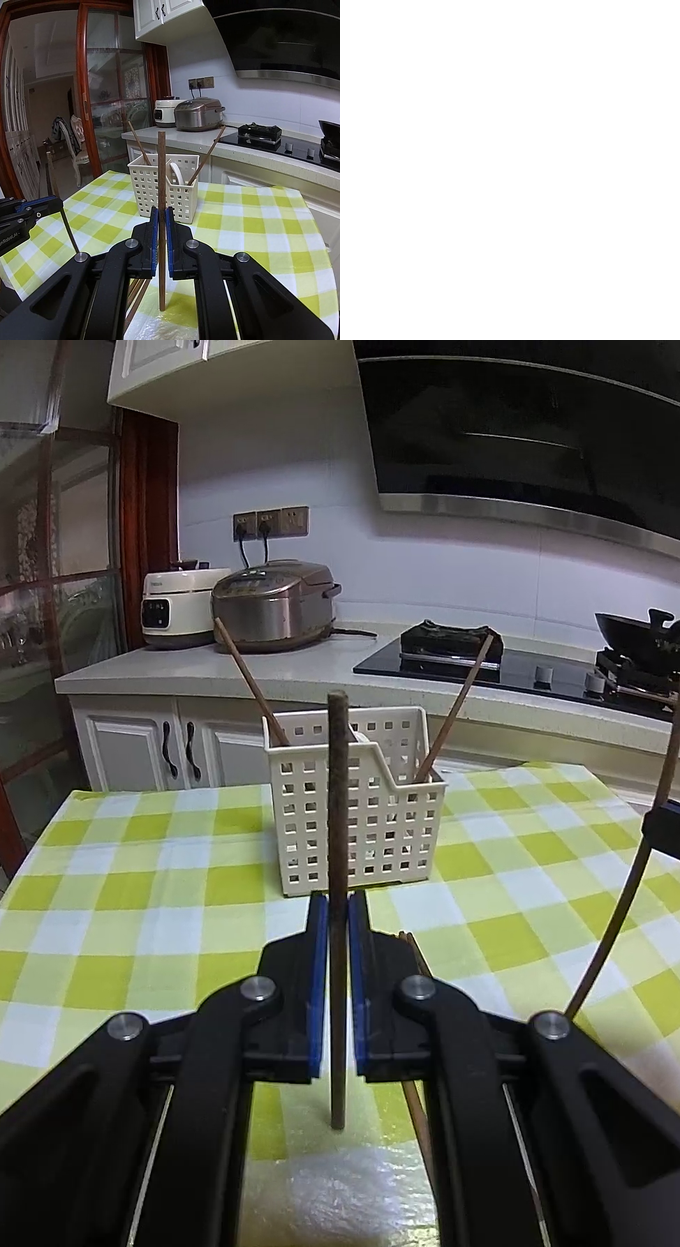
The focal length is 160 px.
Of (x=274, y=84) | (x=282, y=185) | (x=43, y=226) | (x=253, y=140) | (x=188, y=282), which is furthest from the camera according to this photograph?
(x=274, y=84)

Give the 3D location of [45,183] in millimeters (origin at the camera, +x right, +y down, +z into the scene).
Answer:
(-2378, 248, 2416)

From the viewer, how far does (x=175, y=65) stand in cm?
130.5

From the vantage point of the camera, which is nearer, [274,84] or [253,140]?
[253,140]

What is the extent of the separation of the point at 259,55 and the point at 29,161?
305.0cm

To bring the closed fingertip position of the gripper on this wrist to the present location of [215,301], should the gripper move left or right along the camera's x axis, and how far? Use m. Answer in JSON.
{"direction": "right", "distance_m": 0.023}

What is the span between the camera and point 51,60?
254.6 cm

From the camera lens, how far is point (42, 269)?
0.719 ft

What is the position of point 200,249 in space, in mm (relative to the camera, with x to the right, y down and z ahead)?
(15, 39, 71)

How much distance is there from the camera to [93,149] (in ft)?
3.865

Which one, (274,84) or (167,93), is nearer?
(274,84)

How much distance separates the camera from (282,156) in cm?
49.3

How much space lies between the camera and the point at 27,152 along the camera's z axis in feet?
6.037

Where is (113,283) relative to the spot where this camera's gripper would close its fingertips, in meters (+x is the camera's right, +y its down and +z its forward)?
(-0.016, 0.005, -0.080)

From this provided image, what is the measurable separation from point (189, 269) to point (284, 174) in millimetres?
562

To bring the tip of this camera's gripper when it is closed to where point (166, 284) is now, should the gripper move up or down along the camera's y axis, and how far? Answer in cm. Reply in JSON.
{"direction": "down", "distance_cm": 15.6}

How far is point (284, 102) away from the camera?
2.563ft

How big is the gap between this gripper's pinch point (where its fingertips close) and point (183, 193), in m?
0.212

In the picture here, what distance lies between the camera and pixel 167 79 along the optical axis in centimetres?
139.8

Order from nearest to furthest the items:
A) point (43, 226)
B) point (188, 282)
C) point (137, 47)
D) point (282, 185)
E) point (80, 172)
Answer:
point (188, 282) < point (43, 226) < point (282, 185) < point (137, 47) < point (80, 172)

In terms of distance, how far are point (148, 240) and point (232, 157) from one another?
0.579m

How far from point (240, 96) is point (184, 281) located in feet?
3.825

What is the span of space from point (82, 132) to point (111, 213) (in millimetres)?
3148

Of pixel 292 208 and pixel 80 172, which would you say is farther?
pixel 80 172

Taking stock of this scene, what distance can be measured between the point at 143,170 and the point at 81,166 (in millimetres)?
2243

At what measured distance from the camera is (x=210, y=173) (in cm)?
73.5

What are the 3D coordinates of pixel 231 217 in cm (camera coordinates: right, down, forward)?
(15.6, 11.9, 37.9)
